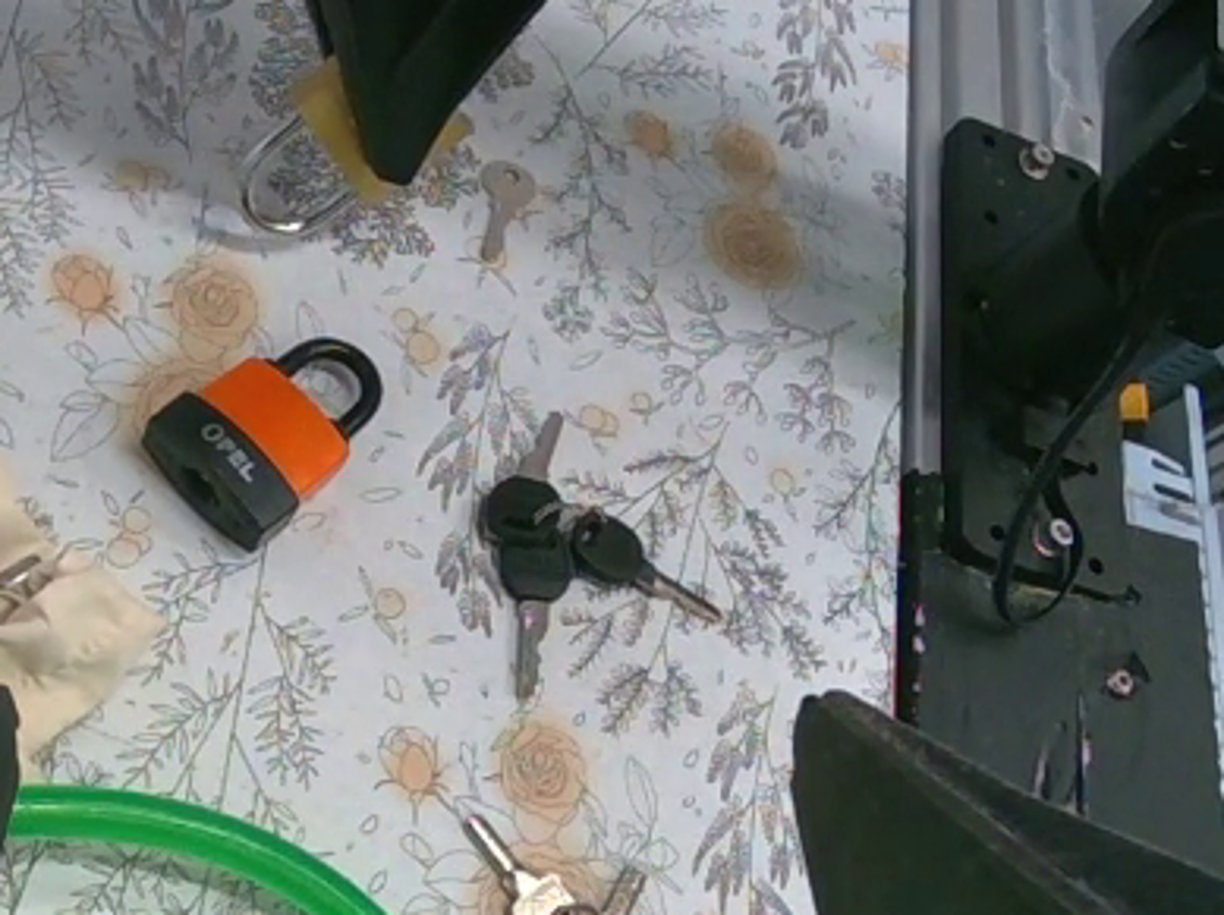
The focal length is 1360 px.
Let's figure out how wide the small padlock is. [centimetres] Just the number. 4.1
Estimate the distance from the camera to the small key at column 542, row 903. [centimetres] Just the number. 37.0
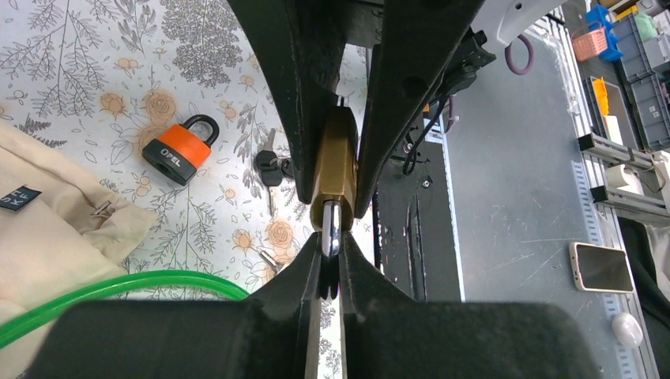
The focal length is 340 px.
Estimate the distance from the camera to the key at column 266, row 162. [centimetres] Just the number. 35.6
